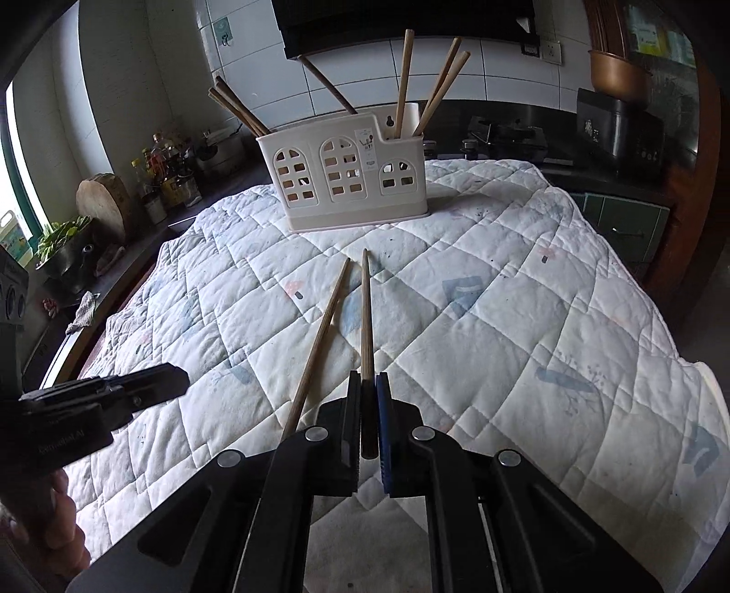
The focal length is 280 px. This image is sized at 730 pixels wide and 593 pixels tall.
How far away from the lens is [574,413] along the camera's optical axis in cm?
13.8

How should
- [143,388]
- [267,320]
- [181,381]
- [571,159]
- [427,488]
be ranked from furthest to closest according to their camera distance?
1. [571,159]
2. [267,320]
3. [181,381]
4. [143,388]
5. [427,488]

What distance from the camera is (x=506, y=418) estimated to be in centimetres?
15.1

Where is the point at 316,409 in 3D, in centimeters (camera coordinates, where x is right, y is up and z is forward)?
(-3.2, -6.7, 18.1)

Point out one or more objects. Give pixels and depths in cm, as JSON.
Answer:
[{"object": "holder", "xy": [347, 178], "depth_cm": 30.1}]

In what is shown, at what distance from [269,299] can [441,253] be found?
0.595 ft

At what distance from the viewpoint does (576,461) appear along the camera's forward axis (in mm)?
116

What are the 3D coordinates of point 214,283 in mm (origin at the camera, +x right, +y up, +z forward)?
(-187, 35, 317)

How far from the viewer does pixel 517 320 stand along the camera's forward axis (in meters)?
0.202

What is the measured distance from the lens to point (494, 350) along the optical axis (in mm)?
187

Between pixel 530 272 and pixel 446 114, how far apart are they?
89.0 centimetres

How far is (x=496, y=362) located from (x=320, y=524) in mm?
156

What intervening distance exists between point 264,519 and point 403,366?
16.0 cm

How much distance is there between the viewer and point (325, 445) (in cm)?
7.0

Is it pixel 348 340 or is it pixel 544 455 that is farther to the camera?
pixel 348 340

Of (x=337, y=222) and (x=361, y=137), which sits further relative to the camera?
(x=337, y=222)

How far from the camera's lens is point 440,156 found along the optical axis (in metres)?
0.598

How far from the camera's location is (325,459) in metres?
0.067
